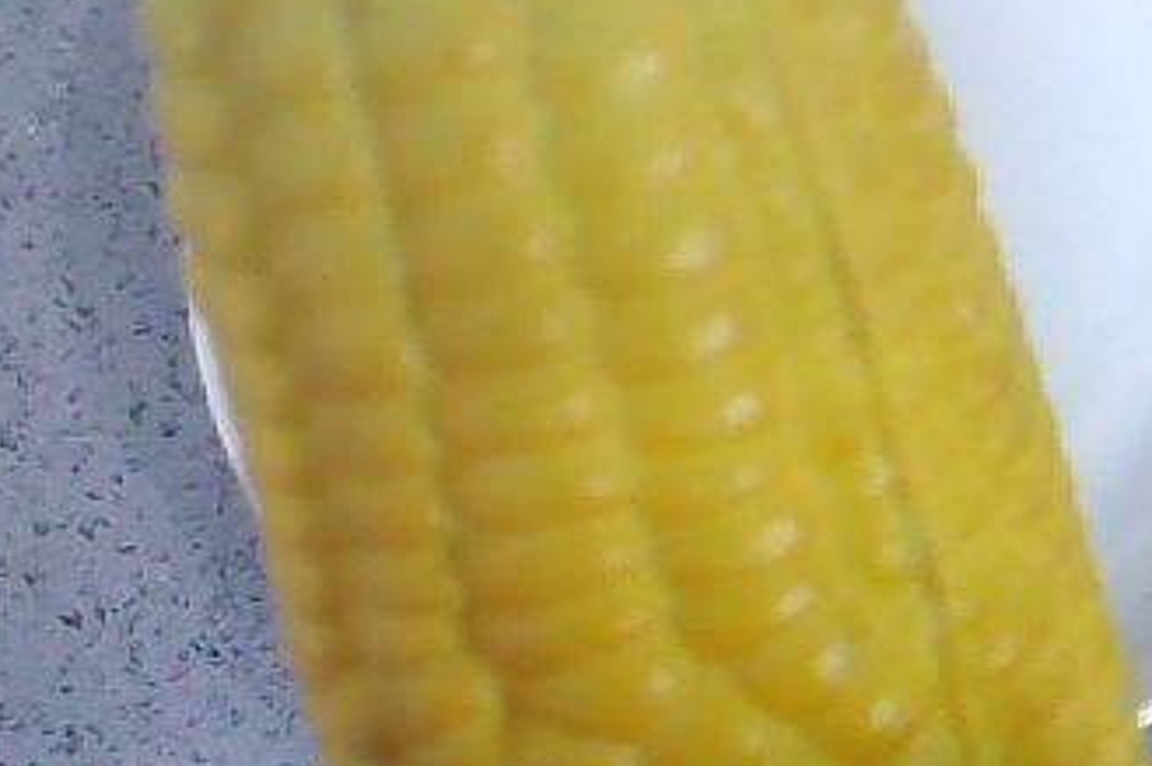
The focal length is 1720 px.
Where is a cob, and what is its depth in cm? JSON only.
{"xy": [695, 620], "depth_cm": 8.3}
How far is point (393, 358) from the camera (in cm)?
8.3
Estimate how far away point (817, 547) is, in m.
0.084
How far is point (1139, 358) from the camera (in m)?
0.288
